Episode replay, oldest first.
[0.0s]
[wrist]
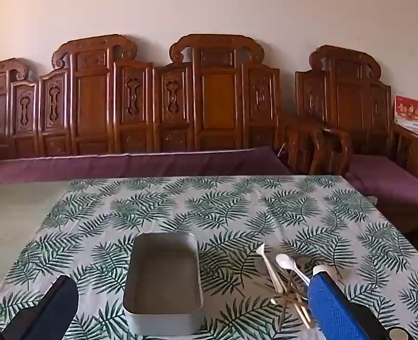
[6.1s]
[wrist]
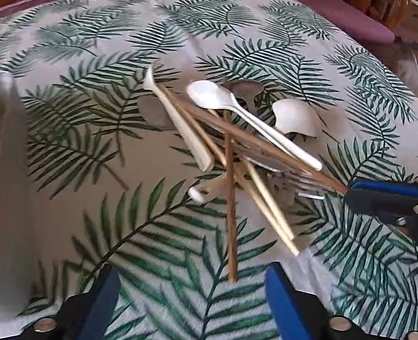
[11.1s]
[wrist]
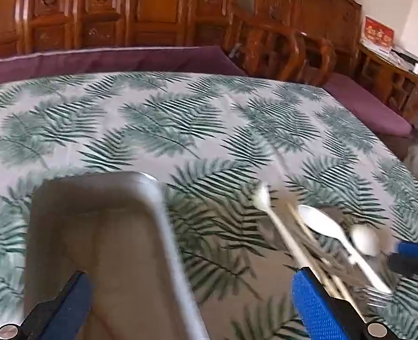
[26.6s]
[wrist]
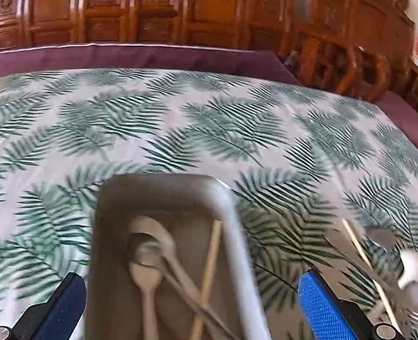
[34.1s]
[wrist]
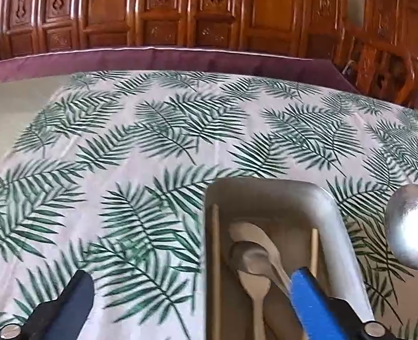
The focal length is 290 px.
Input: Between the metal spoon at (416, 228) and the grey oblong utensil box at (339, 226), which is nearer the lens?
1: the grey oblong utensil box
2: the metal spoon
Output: 2
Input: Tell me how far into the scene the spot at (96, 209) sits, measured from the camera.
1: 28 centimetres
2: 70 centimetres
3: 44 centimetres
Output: 1
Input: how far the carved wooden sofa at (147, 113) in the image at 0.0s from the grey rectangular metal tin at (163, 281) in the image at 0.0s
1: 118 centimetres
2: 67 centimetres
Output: 1
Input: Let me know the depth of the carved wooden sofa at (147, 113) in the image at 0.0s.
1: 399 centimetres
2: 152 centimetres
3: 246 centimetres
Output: 2
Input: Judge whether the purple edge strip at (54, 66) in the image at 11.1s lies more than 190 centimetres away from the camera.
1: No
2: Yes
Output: 1
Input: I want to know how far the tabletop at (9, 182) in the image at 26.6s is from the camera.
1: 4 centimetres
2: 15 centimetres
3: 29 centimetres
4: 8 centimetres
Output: 3
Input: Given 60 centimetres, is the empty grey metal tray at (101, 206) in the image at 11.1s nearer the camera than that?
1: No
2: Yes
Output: 2
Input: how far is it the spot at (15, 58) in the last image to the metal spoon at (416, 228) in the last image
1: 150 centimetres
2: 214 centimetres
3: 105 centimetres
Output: 1
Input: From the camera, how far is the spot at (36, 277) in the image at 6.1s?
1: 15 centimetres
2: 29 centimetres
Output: 1
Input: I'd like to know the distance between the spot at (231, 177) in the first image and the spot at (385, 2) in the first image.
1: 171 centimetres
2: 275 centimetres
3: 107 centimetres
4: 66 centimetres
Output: 1
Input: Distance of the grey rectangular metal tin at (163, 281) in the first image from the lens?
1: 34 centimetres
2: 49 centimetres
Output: 2
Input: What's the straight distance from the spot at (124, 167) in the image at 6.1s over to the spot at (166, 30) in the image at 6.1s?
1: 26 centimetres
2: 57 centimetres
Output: 1
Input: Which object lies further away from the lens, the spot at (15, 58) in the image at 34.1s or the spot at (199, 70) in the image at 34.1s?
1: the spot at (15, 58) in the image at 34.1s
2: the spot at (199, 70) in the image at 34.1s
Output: 1
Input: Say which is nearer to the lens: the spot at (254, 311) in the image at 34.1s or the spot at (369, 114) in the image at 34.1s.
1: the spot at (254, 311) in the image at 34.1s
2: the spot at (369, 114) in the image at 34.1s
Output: 1
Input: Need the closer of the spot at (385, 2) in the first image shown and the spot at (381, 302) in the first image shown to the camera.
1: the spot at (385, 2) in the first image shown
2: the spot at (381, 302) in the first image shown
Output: 2
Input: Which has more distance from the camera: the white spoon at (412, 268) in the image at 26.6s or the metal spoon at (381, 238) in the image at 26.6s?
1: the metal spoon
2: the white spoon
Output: 1
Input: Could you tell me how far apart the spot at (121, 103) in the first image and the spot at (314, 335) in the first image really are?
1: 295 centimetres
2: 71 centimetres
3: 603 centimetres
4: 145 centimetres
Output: 4
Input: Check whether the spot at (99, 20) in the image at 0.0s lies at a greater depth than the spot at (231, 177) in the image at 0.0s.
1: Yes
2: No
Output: 1
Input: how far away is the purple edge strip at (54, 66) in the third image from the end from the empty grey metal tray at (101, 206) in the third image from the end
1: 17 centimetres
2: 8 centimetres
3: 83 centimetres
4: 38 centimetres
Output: 3
